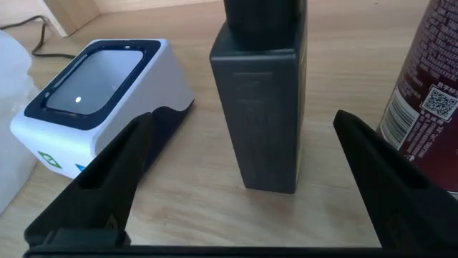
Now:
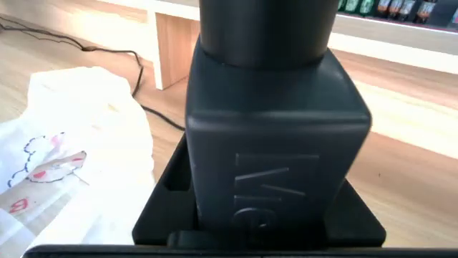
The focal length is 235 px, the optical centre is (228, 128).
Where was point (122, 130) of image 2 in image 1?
out of view
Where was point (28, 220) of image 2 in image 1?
out of view
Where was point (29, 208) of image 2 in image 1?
out of view
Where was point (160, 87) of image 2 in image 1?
[65, 35]
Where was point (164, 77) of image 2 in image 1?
[61, 20]
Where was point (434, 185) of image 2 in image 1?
[342, 15]
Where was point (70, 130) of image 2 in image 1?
out of view
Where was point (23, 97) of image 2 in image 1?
out of view
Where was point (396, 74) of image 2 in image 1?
out of view
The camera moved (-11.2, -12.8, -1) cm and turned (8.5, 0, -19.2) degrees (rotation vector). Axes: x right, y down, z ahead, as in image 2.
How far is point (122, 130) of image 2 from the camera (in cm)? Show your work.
In image 1: out of view, so can't triangulate
Estimated depth ≈ 32.8 cm
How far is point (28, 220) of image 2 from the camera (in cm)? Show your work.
In image 1: out of view, so can't triangulate
Estimated depth ≈ 25.6 cm
